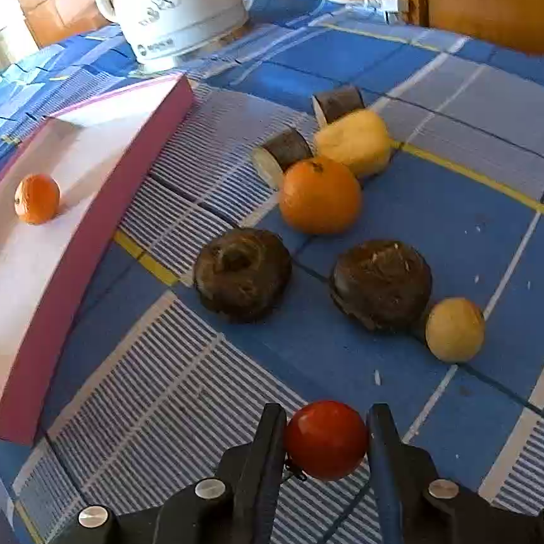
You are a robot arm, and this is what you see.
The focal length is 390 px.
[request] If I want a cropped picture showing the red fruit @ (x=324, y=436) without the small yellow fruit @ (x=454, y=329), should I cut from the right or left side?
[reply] right
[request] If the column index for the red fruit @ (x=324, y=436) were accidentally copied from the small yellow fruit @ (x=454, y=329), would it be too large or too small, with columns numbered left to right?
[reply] too large
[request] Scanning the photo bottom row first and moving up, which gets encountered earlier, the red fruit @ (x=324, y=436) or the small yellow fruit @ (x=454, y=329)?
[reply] the red fruit
